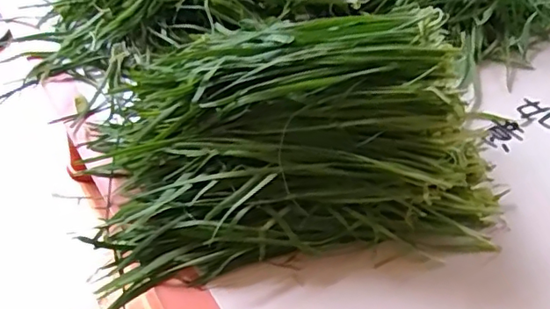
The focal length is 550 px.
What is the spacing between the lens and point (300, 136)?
44.7 centimetres

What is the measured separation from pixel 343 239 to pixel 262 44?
7.22 inches

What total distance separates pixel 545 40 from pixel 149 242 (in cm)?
56.5

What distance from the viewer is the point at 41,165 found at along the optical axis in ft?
5.520

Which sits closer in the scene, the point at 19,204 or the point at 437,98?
the point at 437,98

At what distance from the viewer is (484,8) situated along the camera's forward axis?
711mm

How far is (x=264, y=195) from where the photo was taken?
1.454 feet

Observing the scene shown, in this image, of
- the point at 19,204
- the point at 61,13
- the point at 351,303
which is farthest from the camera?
the point at 19,204

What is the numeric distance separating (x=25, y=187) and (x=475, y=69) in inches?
61.25

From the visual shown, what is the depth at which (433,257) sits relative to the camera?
17.89 inches

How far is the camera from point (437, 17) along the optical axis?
465mm

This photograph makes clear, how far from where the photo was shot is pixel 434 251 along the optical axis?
1.503ft

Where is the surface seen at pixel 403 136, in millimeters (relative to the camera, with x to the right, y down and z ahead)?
(100, -14, 438)

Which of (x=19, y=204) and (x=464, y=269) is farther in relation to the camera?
(x=19, y=204)

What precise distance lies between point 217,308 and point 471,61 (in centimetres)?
43.6

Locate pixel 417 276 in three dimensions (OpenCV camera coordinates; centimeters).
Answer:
(11.2, 9.6, 44.2)

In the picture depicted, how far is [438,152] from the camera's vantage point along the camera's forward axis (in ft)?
1.439

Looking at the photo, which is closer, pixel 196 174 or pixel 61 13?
pixel 196 174

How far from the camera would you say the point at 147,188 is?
0.481 meters

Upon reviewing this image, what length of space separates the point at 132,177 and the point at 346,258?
7.95 inches

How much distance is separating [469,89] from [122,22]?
0.417 metres

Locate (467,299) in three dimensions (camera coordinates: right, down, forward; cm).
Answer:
(14.7, 11.1, 43.1)

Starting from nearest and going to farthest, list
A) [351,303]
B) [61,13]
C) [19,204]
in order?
[351,303]
[61,13]
[19,204]
